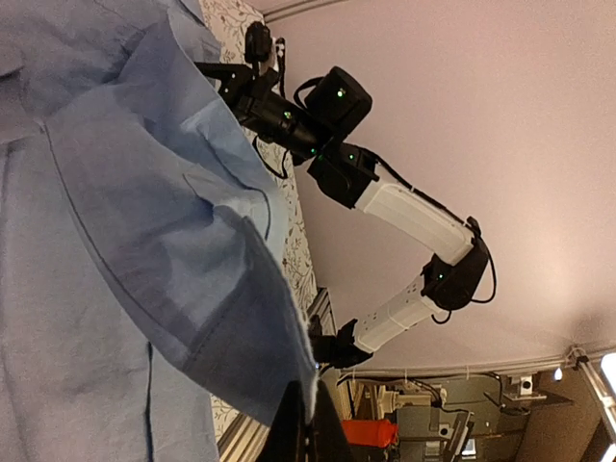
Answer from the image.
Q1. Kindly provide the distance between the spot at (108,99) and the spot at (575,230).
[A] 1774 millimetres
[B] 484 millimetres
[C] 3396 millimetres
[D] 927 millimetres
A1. D

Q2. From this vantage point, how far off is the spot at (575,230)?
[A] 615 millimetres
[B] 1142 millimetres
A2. A

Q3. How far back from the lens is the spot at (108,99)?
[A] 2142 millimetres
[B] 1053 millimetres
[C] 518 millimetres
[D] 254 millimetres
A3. D

